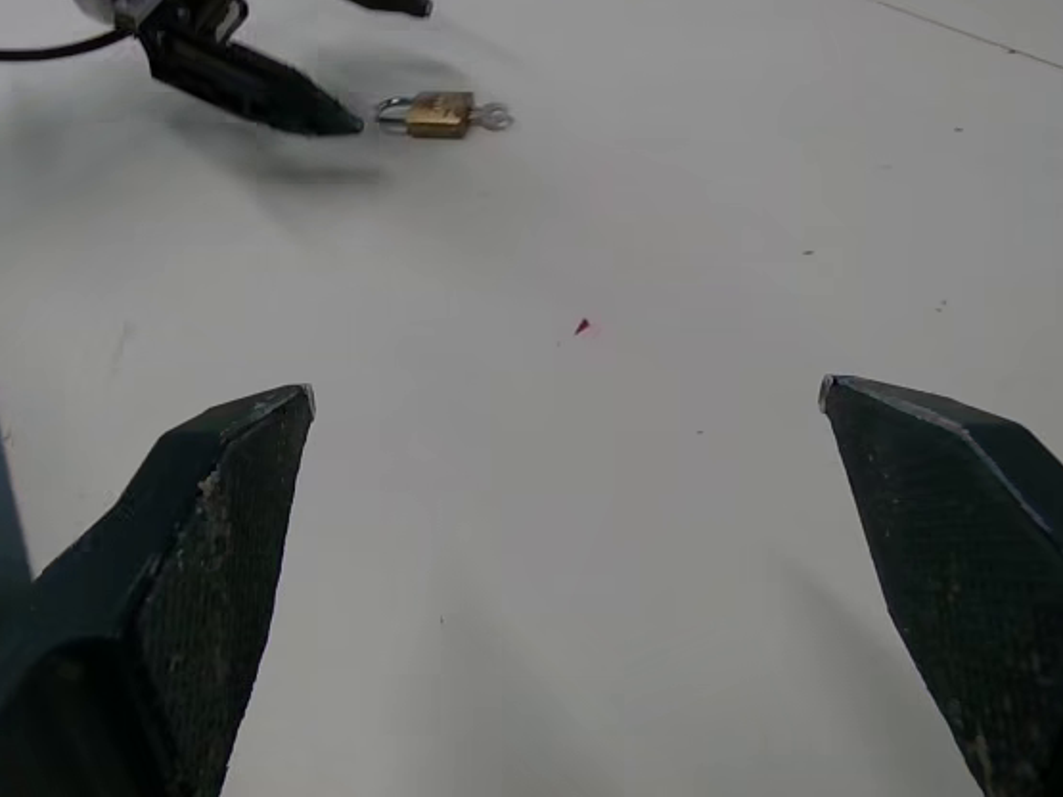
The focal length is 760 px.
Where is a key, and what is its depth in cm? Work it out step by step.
Pixel: (435, 115)
Opposite edges: (376, 115), (510, 115)
Apparent size = 510 − 376 = 134 px
Real size ≈ 5.4 cm
Distance from the camera = focal length × real size / apparent size = 760 × 5.4 / 134 = 30.6 cm
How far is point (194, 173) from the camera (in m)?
0.292
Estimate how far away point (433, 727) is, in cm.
14.4
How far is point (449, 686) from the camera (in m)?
0.150
